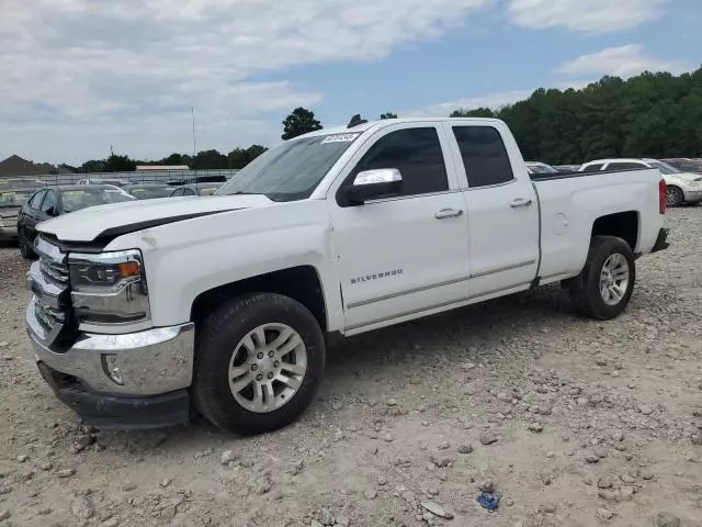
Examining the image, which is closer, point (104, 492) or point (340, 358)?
point (104, 492)

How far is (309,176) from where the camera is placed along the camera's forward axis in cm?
433

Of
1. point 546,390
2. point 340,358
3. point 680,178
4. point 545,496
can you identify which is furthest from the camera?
point 680,178

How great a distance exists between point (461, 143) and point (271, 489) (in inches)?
119

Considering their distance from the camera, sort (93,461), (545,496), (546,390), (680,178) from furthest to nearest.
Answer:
(680,178), (546,390), (93,461), (545,496)

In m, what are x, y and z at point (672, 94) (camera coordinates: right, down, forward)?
(39.59, -20.71, 76.50)

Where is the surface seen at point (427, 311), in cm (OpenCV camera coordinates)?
(56, 35, 457)

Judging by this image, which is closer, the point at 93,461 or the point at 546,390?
the point at 93,461

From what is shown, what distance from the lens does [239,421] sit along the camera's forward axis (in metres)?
3.63

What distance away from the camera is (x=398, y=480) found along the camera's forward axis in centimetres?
326

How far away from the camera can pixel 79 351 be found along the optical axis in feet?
11.1

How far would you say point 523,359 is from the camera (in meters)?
5.01

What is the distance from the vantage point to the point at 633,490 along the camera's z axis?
3061 mm

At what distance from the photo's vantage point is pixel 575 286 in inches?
231

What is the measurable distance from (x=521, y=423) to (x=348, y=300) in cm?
133

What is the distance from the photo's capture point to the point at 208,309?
3.72m

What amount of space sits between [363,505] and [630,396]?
7.01 ft

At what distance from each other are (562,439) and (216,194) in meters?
3.06

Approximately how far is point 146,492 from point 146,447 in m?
0.54

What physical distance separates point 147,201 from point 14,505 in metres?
2.00

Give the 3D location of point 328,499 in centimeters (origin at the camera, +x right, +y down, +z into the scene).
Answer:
(-11, 118, 313)

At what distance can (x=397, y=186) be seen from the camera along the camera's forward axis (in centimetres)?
397

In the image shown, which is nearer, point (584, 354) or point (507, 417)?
point (507, 417)
